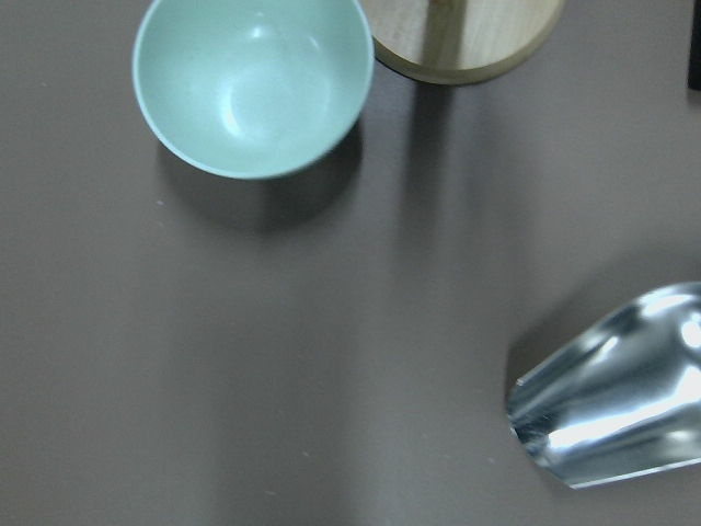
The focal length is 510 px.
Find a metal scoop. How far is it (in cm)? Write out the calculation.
Position in the image: (607, 411)
Opposite edges: (598, 322), (631, 476)
Apparent size = sqrt((631 - 598)^2 + (476 - 322)^2) = 157 px
Physical size ≈ 9.4 cm
Depth = focal length * physical size / apparent size = 510 * 9.4 / 157 = 30.5 cm
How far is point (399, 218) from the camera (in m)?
0.328
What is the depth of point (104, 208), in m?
0.335
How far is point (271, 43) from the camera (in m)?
0.331
